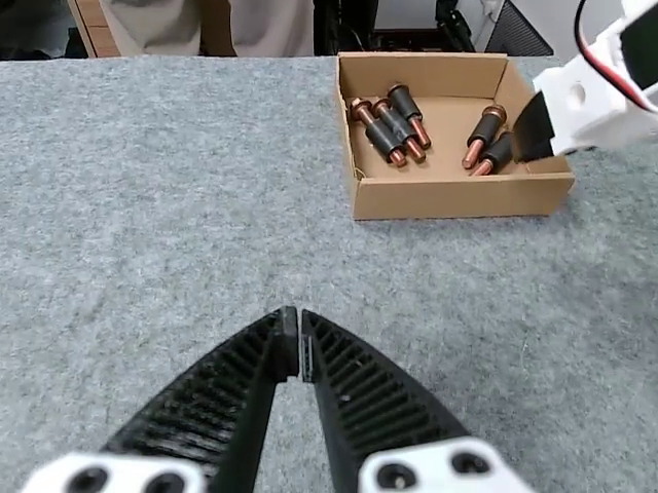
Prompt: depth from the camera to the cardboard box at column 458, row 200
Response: 32.3 centimetres.

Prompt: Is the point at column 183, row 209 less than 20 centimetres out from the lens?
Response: No.

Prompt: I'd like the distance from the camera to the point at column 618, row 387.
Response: 26.1 centimetres.

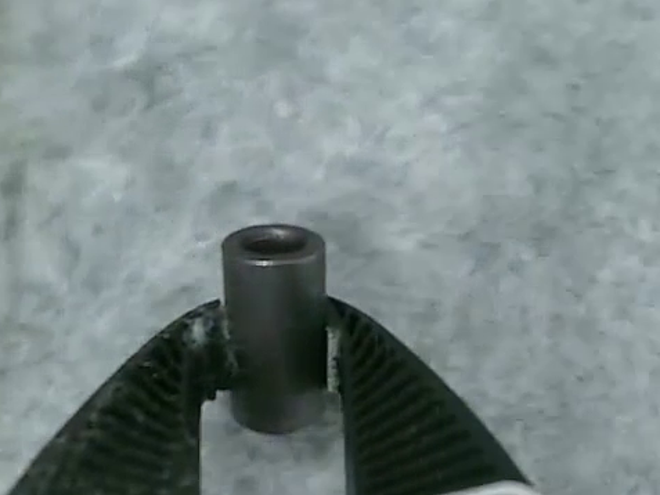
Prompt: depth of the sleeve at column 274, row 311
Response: 10.9 centimetres.

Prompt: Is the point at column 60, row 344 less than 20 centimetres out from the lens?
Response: Yes.

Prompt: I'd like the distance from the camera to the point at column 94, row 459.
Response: 8.6 centimetres.

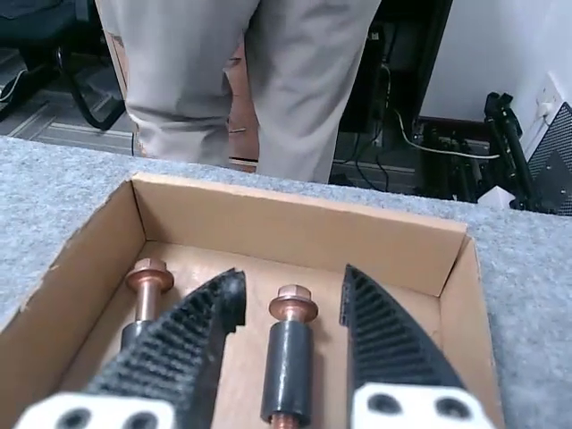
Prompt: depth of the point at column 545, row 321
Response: 17.8 centimetres.

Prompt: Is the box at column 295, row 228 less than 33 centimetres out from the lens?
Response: Yes.

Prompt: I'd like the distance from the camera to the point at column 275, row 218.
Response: 17.9 centimetres.

